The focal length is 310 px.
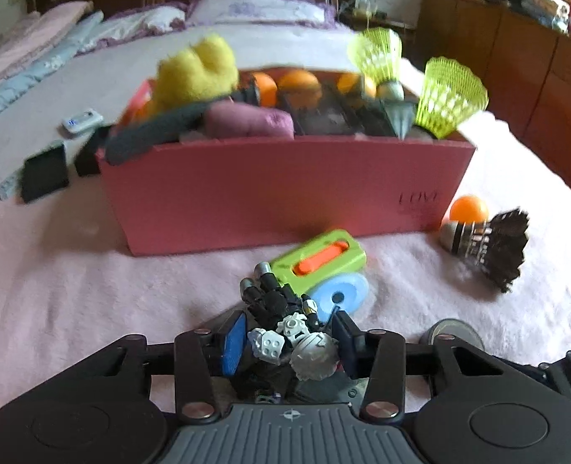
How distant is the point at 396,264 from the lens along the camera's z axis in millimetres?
233

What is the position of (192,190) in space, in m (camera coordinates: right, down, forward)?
(-0.059, -0.027, 0.194)

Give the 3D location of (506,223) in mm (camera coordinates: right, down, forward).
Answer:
(178, -9, 207)

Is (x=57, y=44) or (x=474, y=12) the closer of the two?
(x=57, y=44)

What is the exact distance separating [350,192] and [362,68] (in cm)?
16.5

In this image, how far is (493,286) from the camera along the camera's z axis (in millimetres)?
219

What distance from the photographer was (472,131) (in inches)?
17.94

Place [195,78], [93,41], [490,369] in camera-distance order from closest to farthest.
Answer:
1. [490,369]
2. [195,78]
3. [93,41]

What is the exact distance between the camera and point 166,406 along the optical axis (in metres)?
0.146

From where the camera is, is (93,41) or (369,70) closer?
(369,70)

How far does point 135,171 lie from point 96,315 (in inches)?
4.04

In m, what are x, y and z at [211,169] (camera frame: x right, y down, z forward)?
(-0.046, -0.039, 0.186)

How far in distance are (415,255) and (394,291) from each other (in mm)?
44

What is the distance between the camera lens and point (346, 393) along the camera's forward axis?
146 mm

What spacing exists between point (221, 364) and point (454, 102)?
244 millimetres

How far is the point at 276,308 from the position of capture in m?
0.146

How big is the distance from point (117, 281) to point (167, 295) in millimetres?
43

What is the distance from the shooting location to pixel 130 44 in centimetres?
95.9

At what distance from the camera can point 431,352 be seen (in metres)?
0.088

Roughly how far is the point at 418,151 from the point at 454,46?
1.746m

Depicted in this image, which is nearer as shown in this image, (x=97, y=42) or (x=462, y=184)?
(x=462, y=184)

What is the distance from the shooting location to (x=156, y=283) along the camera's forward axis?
0.684 ft

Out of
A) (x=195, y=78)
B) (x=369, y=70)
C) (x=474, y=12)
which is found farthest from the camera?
(x=474, y=12)
